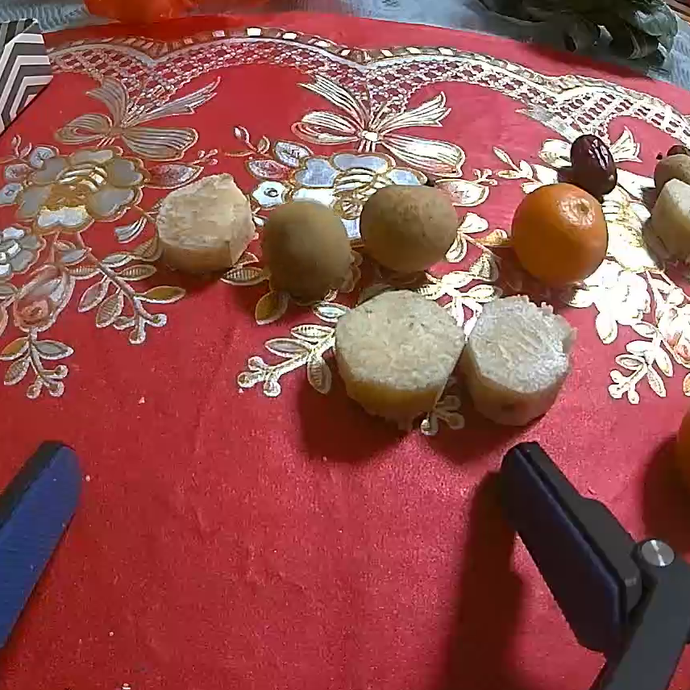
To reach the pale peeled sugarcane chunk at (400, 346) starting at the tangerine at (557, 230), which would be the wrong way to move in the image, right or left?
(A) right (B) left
(A)
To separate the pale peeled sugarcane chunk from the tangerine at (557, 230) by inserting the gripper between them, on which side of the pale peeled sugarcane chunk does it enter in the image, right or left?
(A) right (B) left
(A)
